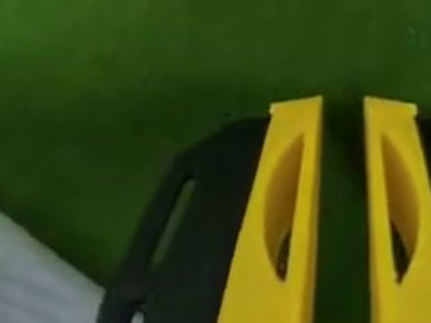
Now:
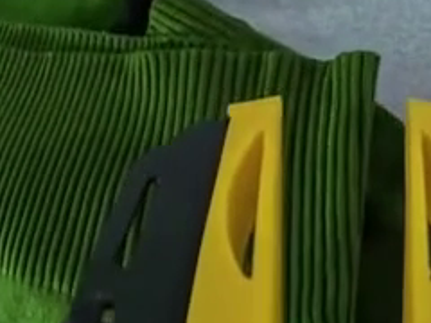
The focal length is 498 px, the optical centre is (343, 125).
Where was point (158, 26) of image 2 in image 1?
out of view
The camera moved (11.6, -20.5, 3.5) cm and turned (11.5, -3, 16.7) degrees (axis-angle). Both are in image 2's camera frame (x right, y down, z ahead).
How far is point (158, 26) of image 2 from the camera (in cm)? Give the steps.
Match in image 1: out of view, so can't triangulate
Depth by eye ≈ 24.8 cm
